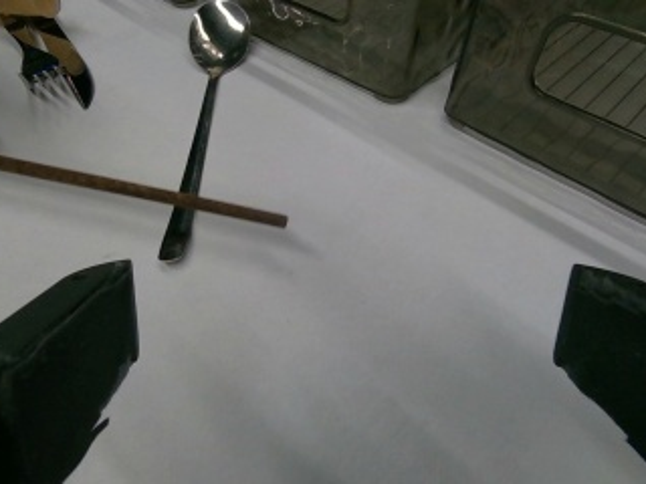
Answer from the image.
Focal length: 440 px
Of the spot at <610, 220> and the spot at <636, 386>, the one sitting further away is the spot at <610, 220>.
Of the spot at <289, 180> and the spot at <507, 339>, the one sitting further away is the spot at <289, 180>.
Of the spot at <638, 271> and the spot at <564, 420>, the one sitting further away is the spot at <638, 271>.
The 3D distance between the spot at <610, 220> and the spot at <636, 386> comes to 0.12 m.
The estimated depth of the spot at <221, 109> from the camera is 0.23 m.
